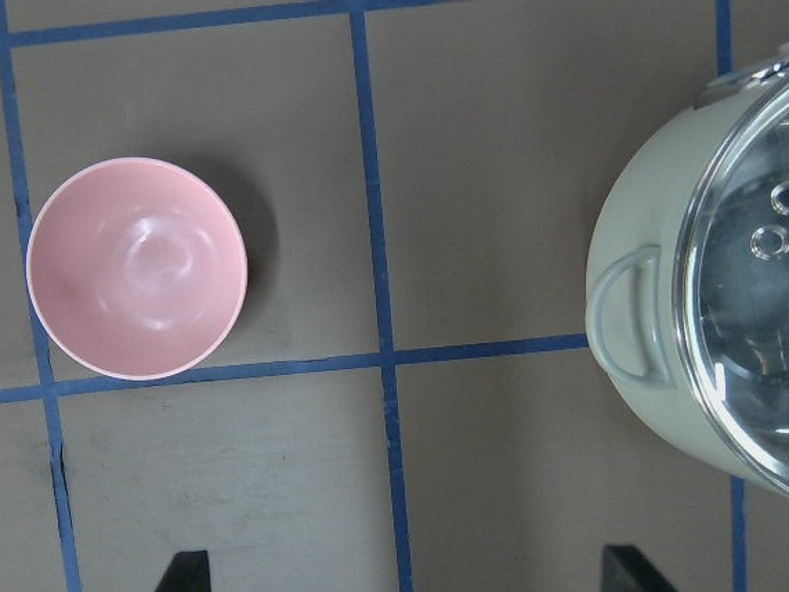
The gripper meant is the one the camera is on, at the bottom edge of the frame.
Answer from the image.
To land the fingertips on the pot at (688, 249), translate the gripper 14.8 cm right, 8.2 cm up and 15.2 cm forward.
